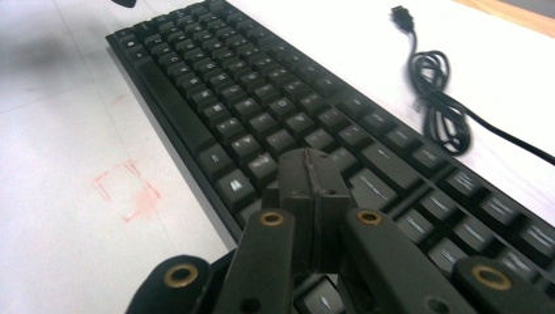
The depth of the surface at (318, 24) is 30.7 cm.
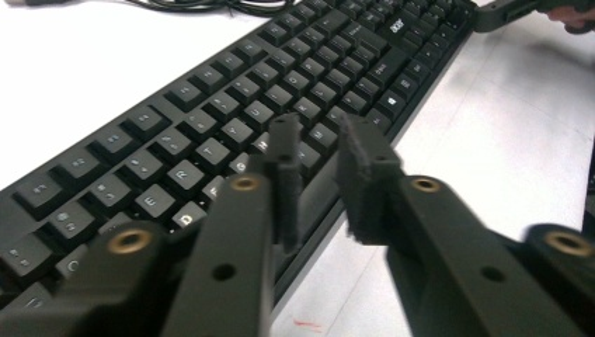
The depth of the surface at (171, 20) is 24.3 cm.
